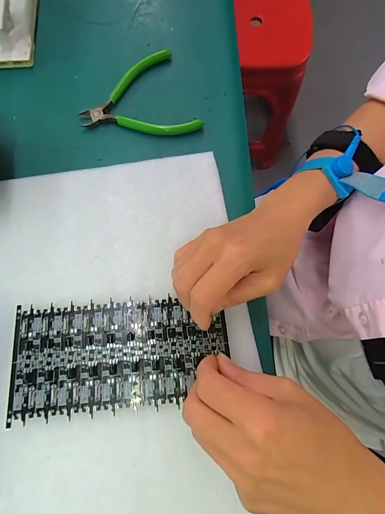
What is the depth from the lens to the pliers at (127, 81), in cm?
28.7
